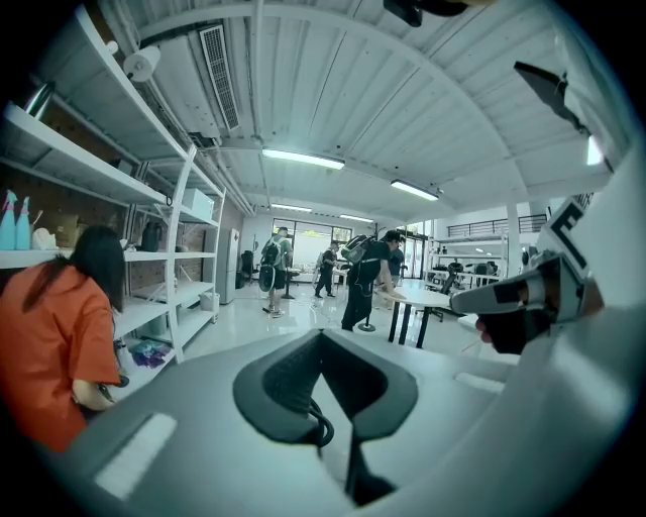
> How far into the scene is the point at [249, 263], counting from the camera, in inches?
Roughly 192.2 inches from the viewpoint.
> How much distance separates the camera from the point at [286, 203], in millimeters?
It's roughly 4404 millimeters from the lens.
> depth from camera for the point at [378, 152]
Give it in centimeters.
Its depth is about 216.0 centimeters.
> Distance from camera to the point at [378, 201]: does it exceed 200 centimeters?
Yes.
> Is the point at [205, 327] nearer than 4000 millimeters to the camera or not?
Yes.
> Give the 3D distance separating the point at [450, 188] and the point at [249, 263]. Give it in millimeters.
It comes to 6042 millimeters.
